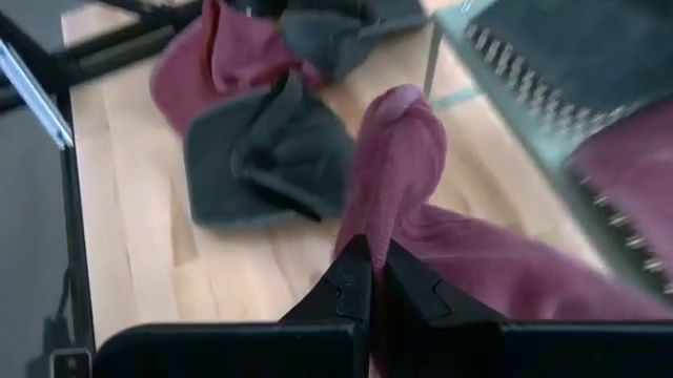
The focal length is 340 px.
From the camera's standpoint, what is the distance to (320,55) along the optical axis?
0.447m

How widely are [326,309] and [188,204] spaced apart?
0.422 meters

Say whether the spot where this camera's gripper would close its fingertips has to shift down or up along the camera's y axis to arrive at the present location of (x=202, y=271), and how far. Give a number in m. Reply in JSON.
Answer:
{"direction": "down", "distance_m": 0.077}

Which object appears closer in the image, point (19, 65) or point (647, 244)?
point (647, 244)

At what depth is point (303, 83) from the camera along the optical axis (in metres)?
0.439

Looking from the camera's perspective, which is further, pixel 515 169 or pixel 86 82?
pixel 86 82

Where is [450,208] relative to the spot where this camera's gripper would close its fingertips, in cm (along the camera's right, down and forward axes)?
(11.5, 0.4, 29.2)

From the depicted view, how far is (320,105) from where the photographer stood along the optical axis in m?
0.462

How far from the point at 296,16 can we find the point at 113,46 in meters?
0.314

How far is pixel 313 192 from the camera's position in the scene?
384 mm

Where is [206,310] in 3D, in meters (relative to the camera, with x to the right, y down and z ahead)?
(-0.152, 0.135, 0.379)

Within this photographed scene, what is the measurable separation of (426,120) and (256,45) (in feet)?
1.551

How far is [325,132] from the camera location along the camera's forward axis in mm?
419

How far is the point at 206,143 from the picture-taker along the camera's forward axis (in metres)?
0.422

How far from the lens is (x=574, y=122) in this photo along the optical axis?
9.99 inches

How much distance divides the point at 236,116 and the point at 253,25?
0.192 metres

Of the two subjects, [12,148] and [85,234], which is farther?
[12,148]

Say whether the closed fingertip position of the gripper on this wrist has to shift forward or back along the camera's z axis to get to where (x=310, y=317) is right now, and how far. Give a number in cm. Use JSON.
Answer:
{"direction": "back", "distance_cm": 5.1}

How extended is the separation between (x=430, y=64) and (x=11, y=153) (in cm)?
61.2

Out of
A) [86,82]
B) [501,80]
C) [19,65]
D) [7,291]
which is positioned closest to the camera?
[501,80]

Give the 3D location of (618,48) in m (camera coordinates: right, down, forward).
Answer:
(0.188, -0.096, 0.230)

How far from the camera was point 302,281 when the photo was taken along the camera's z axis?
0.381 m

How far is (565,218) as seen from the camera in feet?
1.257

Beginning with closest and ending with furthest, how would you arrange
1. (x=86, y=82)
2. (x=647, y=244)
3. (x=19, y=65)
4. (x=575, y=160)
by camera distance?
(x=647, y=244) < (x=575, y=160) < (x=19, y=65) < (x=86, y=82)

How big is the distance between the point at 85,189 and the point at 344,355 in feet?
1.815

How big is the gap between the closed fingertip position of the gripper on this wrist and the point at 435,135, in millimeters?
41

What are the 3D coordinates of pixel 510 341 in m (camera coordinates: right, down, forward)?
(0.017, 0.016, 0.035)
